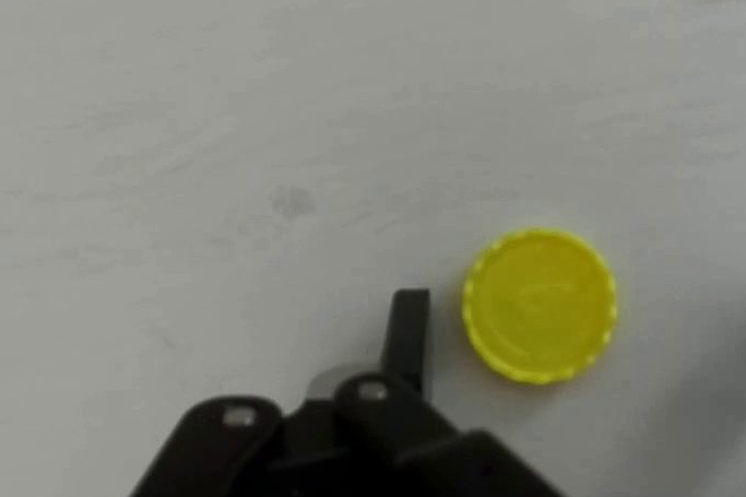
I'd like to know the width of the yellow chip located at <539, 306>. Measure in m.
0.032 m
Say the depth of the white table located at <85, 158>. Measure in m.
0.163 m
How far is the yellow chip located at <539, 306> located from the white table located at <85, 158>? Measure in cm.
9.7 cm
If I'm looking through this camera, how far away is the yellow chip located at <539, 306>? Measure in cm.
16.4 cm
